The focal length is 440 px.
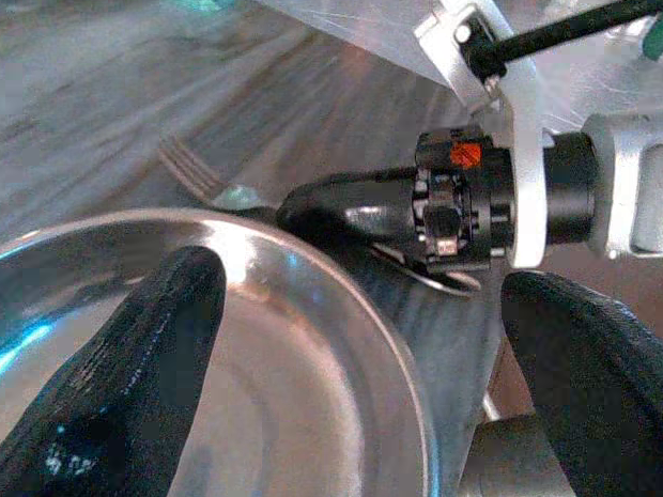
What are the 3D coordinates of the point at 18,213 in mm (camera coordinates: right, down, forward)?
(-139, -16, 195)

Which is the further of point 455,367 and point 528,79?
point 455,367

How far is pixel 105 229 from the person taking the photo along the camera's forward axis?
15.8 centimetres

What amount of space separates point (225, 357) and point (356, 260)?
0.09m

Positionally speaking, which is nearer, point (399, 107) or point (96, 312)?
point (96, 312)

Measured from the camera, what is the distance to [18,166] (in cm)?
21.4

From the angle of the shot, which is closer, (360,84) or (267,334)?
(267,334)

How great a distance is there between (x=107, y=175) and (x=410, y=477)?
0.20 metres

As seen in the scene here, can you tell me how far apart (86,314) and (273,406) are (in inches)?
2.88

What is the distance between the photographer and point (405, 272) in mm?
219

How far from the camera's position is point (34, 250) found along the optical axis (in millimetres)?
145

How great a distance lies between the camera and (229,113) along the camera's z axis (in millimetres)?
285

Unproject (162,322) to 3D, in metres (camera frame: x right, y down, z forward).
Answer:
(-0.027, 0.012, 0.071)

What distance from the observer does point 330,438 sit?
150 millimetres

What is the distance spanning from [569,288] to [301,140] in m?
0.22

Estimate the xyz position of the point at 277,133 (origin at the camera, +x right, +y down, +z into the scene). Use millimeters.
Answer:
(-34, -74, 281)

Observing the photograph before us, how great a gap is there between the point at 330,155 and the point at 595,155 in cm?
15.6

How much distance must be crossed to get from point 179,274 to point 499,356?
0.546ft

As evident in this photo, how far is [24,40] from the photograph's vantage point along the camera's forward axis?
292 mm

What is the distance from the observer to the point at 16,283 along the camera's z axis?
14.1cm

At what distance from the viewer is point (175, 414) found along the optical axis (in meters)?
0.07

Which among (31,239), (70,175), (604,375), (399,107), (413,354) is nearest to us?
(604,375)

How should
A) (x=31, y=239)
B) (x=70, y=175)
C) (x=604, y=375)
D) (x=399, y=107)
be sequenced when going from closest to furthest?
1. (x=604, y=375)
2. (x=31, y=239)
3. (x=70, y=175)
4. (x=399, y=107)
